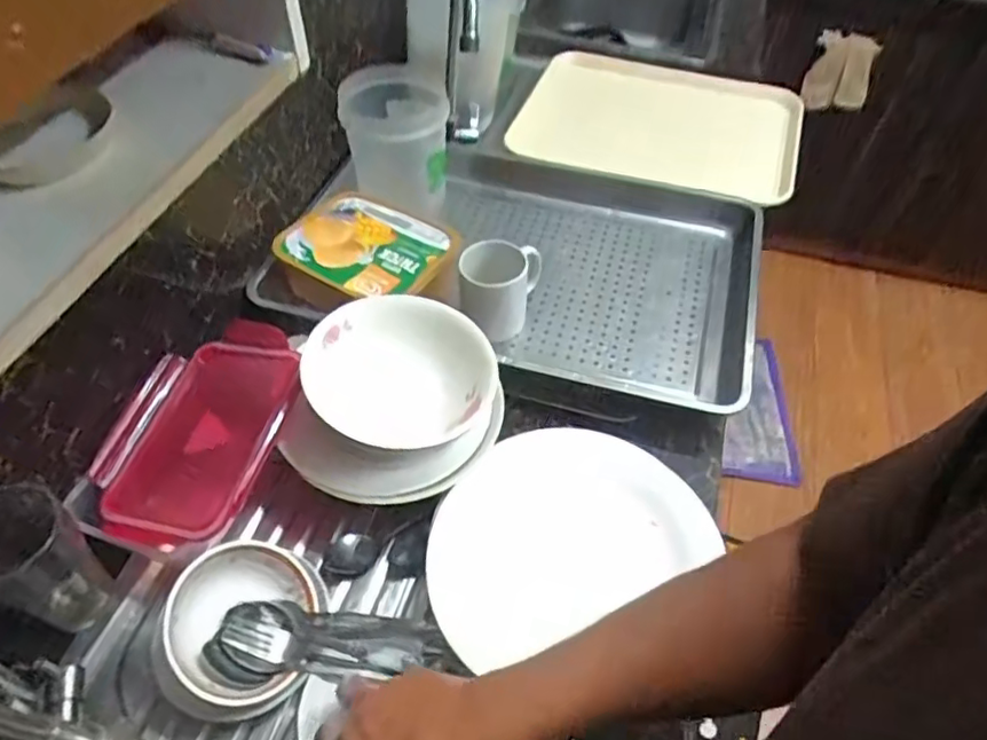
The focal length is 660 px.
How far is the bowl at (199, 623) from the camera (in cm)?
56.6
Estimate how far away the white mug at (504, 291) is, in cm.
78.6
